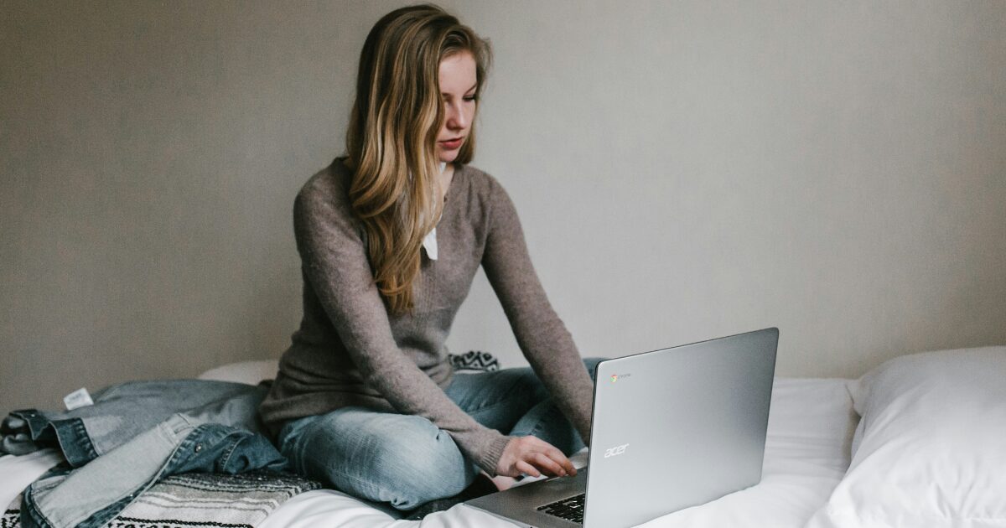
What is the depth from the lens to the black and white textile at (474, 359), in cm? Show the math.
Opposite edges: (449, 361), (499, 361)
Actual size parallel to the image plane ~ 10.4 cm
Size in the image = 499 - 449 = 50 px
Focal length ~ 870 px
Distance = focal length * actual size / size in the image = 870 * 10.4 / 50 = 181.0 cm
